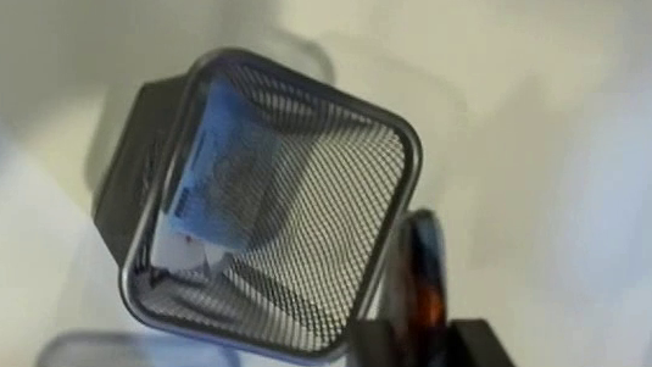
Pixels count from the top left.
1. What's the depth of the spot at pixel (243, 245) in this frame?
(1) 1.131 m
(2) 0.318 m
(3) 0.599 m
2
2. So how far is the spot at pixel (243, 245) from the spot at pixel (93, 271)?
(1) 0.164 m
(2) 0.078 m
(3) 0.113 m
(4) 0.054 m
3
3. Determine whether the spot at pixel (569, 294) is positioned at a distance of less than 0.8 m from the camera.
(1) No
(2) Yes
2
4. How far does the camera sit from the spot at pixel (161, 201)?
(1) 0.299 m
(2) 0.111 m
(3) 0.183 m
(4) 0.068 m
1
5. distance camera the spot at pixel (100, 20)
(1) 1.171 m
(2) 0.669 m
(3) 0.382 m
(4) 2.050 m
3
6. farther from camera: the spot at pixel (93, 271) or the spot at pixel (374, 217)?
(1) the spot at pixel (93, 271)
(2) the spot at pixel (374, 217)
1
